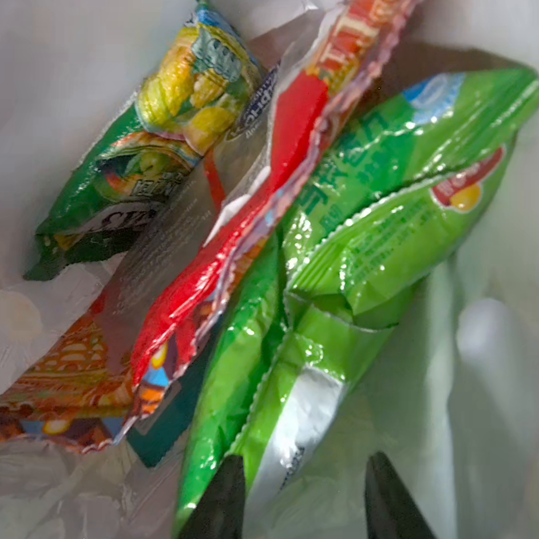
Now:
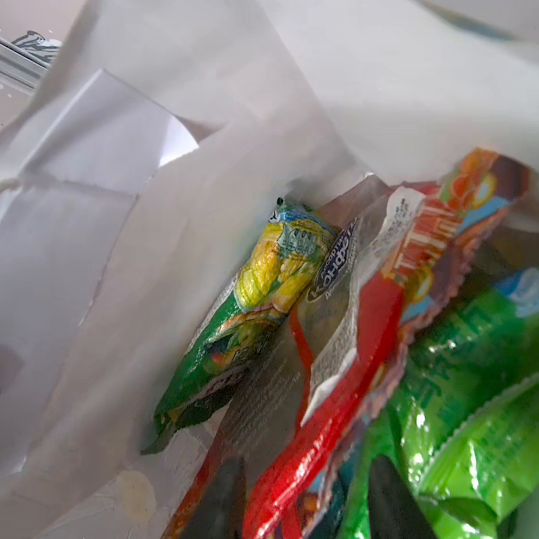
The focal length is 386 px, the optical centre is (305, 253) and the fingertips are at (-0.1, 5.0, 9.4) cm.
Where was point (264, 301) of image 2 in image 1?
[172, 127]
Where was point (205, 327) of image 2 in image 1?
[99, 140]
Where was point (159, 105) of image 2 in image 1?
out of view
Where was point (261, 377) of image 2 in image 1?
[167, 217]
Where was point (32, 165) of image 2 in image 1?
out of view
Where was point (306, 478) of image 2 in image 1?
[206, 290]
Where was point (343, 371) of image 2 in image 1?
[254, 190]
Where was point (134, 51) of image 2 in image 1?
out of view
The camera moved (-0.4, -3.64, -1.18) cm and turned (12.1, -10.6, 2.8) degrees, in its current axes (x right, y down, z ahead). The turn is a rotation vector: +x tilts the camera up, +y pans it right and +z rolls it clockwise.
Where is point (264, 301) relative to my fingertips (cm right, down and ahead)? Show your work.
In image 1: (172, 127)
Lens distortion: small, but non-square pixels can throw off triangulation
Depth ~ 22.3 cm
Right of the camera ~ -2.4 cm
Down from the camera ~ 2.6 cm
From the fingertips = (right, down, depth) - fingertips = (-2.4, 2.6, 22.3) - (-0.1, 5.0, 9.4) = (-2.3, -2.4, 12.9) cm
Between the fingers? no
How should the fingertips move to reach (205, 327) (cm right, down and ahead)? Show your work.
In image 1: (99, 140)
Lens distortion: small, but non-square pixels can throw off triangulation
Depth ~ 21.5 cm
Right of the camera ~ -5.6 cm
Down from the camera ~ 3.8 cm
From the fingertips = (right, down, depth) - fingertips = (-5.6, 3.8, 21.5) - (-0.1, 5.0, 9.4) = (-5.5, -1.2, 12.1) cm
Between the fingers? no
